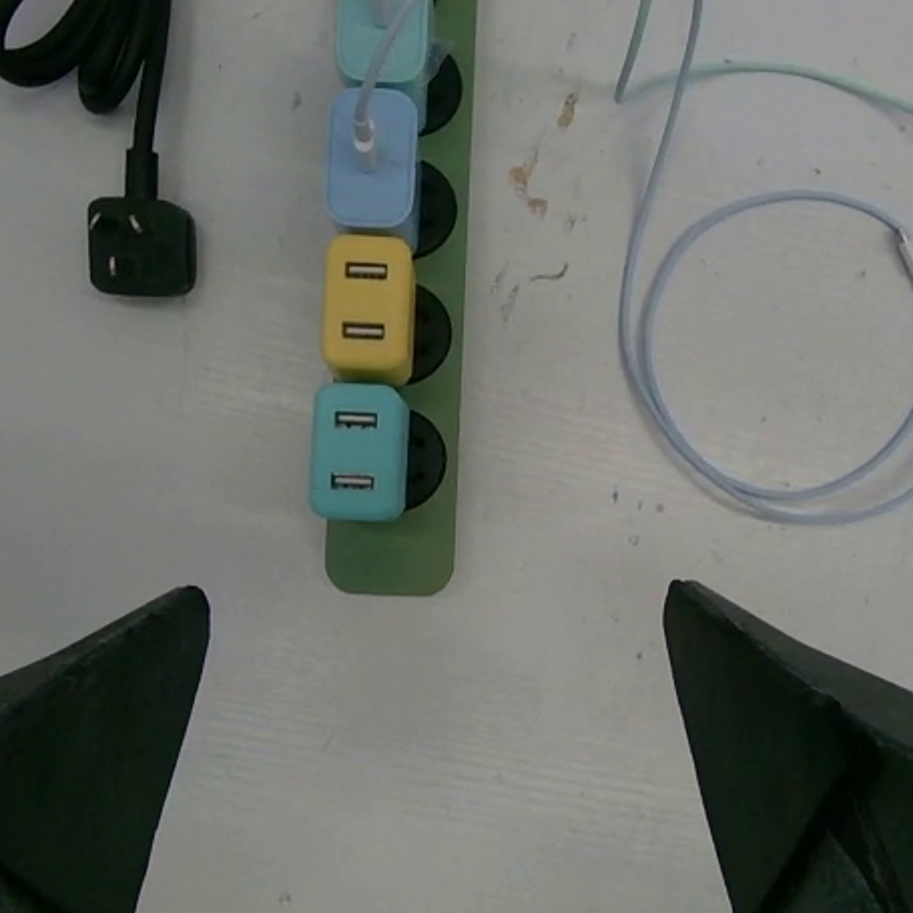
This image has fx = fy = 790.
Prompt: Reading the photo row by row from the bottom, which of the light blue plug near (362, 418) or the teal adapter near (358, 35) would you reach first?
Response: The light blue plug

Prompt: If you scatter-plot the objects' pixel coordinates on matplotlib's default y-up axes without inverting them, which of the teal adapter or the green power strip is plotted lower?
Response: The teal adapter

